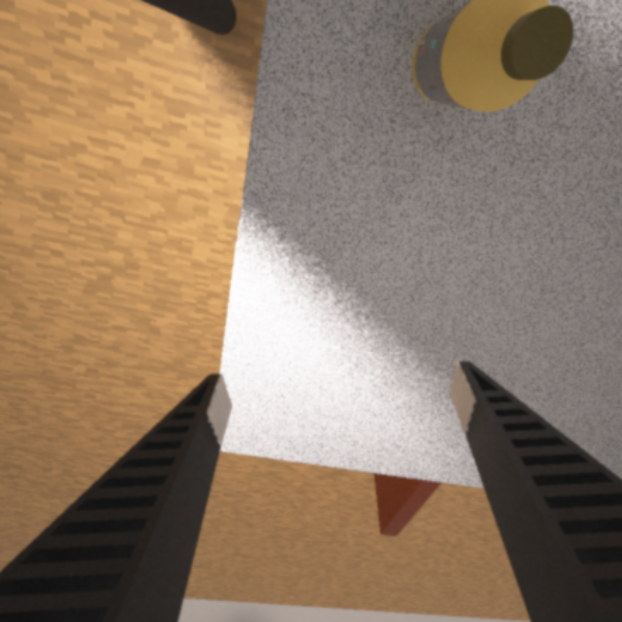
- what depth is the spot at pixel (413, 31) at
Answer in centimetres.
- ~27.4 cm
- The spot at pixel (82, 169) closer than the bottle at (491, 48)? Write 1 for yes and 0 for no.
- 0
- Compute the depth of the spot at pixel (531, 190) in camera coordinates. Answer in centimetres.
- ~34.1 cm
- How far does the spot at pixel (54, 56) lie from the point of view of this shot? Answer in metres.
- ~0.946 m
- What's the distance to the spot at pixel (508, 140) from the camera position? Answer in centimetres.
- ~31.5 cm
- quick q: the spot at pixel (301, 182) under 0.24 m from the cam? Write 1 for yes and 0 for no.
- 0
